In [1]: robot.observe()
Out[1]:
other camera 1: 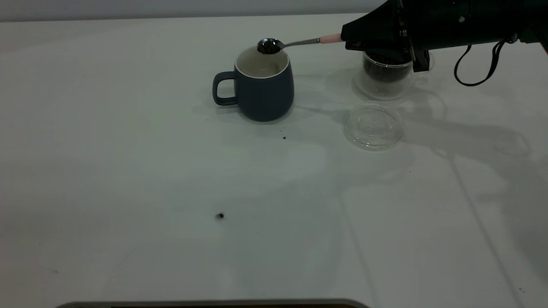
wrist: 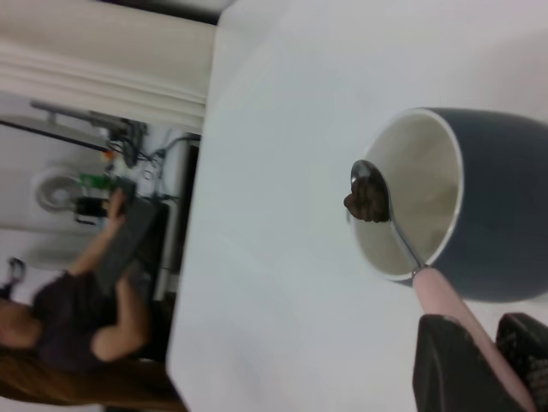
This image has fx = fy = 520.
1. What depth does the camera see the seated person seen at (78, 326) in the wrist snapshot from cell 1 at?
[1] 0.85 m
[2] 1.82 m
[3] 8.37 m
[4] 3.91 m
2
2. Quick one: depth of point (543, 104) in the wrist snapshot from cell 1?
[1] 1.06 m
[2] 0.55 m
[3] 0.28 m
3
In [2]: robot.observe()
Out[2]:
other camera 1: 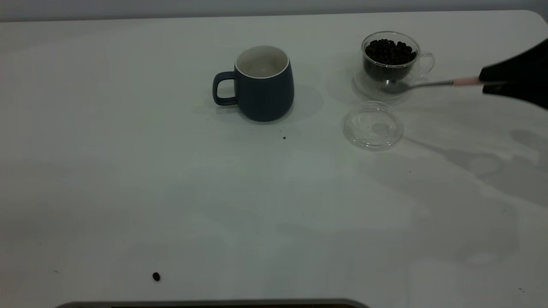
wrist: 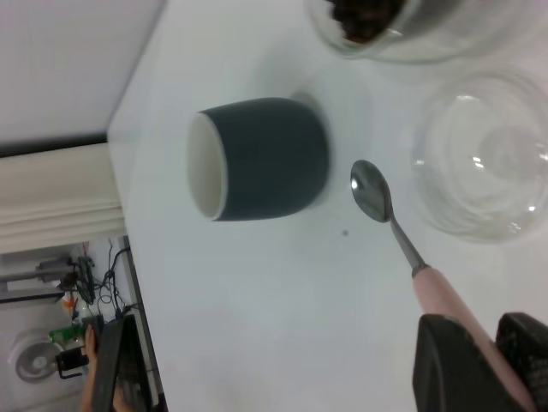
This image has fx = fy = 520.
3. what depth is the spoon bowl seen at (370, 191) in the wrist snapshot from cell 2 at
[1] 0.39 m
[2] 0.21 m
2
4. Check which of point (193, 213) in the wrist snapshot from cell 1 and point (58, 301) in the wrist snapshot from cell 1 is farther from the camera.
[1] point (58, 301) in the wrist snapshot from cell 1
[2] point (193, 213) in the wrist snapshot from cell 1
1
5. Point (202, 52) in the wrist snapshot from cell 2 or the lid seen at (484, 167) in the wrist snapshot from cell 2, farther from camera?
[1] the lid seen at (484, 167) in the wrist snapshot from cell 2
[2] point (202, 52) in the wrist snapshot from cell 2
2
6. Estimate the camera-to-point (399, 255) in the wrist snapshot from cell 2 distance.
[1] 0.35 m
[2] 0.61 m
1
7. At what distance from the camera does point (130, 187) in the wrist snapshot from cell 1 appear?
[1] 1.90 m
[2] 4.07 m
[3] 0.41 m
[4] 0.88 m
1
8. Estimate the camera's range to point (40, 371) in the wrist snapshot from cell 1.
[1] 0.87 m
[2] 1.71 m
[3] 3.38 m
2
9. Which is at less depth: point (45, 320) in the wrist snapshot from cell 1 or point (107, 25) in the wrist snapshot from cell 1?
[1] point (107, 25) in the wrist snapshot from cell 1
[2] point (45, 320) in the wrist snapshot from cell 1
1
